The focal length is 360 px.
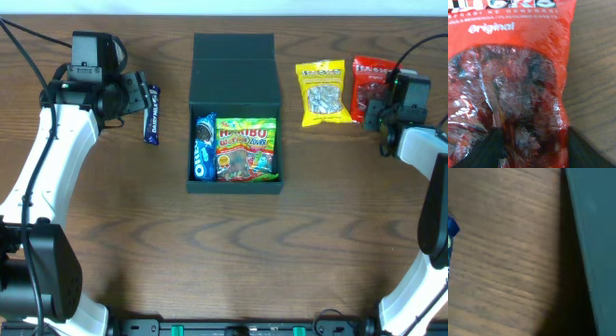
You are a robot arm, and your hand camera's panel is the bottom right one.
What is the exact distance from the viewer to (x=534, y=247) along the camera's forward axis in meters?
0.287

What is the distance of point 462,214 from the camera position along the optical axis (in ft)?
0.863

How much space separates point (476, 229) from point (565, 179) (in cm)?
8.9

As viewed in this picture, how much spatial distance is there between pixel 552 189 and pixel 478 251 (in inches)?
3.26

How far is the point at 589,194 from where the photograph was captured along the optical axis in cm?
29.1

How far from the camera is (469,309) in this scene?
25.3 cm

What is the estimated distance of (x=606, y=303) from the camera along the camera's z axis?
0.226 m

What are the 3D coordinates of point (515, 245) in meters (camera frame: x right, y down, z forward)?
(-0.014, -0.004, 0.279)

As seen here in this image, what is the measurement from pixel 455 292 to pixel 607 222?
0.120 meters

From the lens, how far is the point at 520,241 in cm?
28.2

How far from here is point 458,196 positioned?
26.4cm

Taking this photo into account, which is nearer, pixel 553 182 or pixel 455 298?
pixel 455 298

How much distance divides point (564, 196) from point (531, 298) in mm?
88

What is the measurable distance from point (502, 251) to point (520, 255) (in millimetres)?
16

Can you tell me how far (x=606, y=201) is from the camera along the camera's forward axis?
11.63 inches

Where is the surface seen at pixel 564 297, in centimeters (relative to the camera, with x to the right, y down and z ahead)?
(2.4, 3.6, 29.3)

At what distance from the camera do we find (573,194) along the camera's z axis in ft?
0.929

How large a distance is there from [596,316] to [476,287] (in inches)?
3.44

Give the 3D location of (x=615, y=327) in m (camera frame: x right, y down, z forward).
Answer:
(0.046, 0.043, 0.217)
